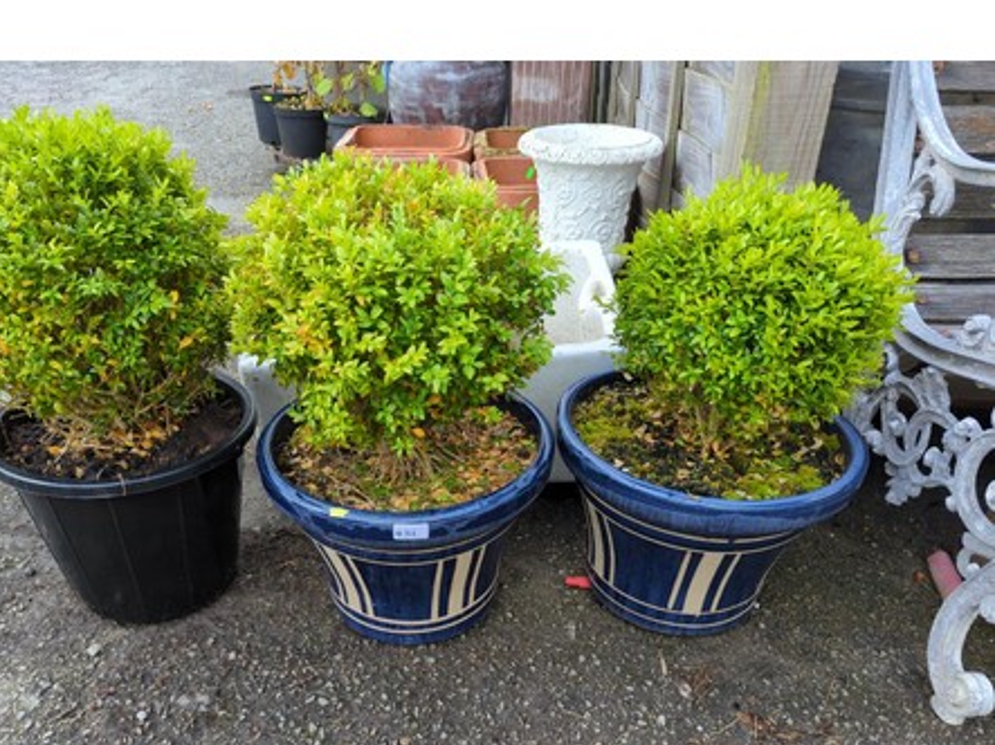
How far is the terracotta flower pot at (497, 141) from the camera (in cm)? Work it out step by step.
Edge pixels: (474, 135), (527, 129)
Real size ~ 31.8 cm
Size in pixels = sqrt((527 - 474)**2 + (135 - 129)**2) = 53 px
Focal length ~ 800 px
Distance = focal length * real size / size in pixels = 800 * 31.8 / 53 = 480.0 cm
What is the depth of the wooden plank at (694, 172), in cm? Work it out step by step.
Edge pixels: (681, 130), (678, 205)
Real size ~ 30.9 cm
Size in pixels = sqrt((681 - 678)**2 + (205 - 130)**2) = 75 px
Distance = focal length * real size / size in pixels = 800 * 30.9 / 75 = 329.6 cm
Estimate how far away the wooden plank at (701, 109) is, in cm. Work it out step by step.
Edge pixels: (713, 76), (707, 148)
Real size ~ 28.1 cm
Size in pixels = sqrt((713 - 707)**2 + (148 - 76)**2) = 72 px
Distance = focal length * real size / size in pixels = 800 * 28.1 / 72 = 312.2 cm
